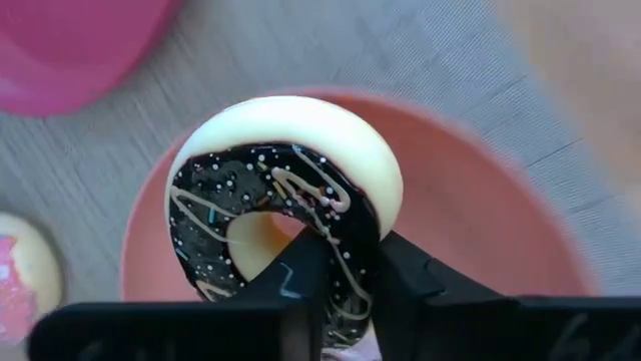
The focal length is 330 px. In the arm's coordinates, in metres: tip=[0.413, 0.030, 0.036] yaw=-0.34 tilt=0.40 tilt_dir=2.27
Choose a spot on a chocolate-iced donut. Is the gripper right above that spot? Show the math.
Chocolate-iced donut: pixel (285, 205)
Where the gripper would land: (351, 236)
Gap right in the image ≈ -0.010 m
Gap up in the image ≈ 0.016 m
Image right, in the arm's axes = (cos(yaw), sin(yaw)) = (cos(-0.34), sin(-0.34)) = (0.943, -0.333)
Image up, in the arm's axes = (-sin(yaw), cos(yaw)) = (0.333, 0.943)
Move = gap right * image right + gap up * image up = -0.010 * (0.943, -0.333) + 0.016 * (0.333, 0.943) = (-0.004, 0.018) m
Goal = tip + move = (0.413, 0.030) + (-0.004, 0.018) = (0.409, 0.048) m
Length of the move = sqrt((-0.004)^2 + 0.018^2) = 0.018 m
Lined up (within 0.02 m)? 0.018 < 0.02, so yes
